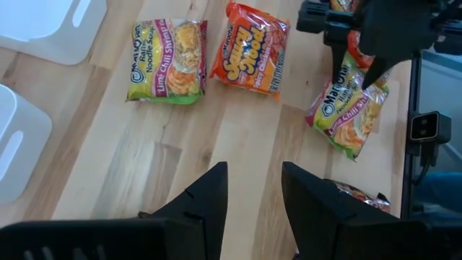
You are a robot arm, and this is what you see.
From the gripper camera's point of view, where exactly is the packet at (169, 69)? Please answer with x, y, z in cm using the axes x right, y down, z forward.
(-8.8, -8.7, 32.2)

